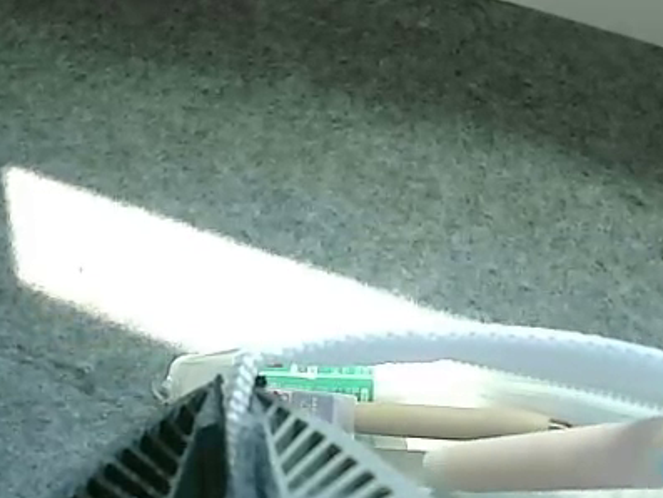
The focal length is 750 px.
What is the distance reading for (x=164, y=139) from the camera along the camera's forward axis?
0.37 meters

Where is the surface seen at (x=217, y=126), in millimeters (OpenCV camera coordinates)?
(-58, -62, 382)

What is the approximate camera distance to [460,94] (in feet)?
1.37

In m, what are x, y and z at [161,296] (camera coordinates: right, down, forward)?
(-0.076, 0.021, 0.331)

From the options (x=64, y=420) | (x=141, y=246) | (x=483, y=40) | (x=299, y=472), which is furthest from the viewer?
(x=483, y=40)

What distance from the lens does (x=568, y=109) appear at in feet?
1.38

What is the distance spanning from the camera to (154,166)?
365mm

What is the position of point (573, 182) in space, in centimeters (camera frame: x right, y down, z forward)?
(12.2, -3.3, 39.9)

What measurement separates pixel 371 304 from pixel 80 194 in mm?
146

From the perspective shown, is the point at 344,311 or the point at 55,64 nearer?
the point at 344,311

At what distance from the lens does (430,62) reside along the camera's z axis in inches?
16.71

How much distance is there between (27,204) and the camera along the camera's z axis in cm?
34.3

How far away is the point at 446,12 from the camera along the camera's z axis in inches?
17.50

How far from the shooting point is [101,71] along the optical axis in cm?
38.8

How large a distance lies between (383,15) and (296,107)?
8.4 centimetres

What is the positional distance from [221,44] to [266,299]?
15.3 cm

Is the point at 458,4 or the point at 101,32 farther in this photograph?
the point at 458,4

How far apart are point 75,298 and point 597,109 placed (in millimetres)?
289

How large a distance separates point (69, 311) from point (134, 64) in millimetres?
144

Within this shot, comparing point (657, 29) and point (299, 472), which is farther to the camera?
point (657, 29)

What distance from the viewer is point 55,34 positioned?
395 millimetres

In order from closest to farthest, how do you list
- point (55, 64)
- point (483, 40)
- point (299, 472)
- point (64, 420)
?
point (299, 472) < point (64, 420) < point (55, 64) < point (483, 40)

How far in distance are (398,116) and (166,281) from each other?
15.3 cm
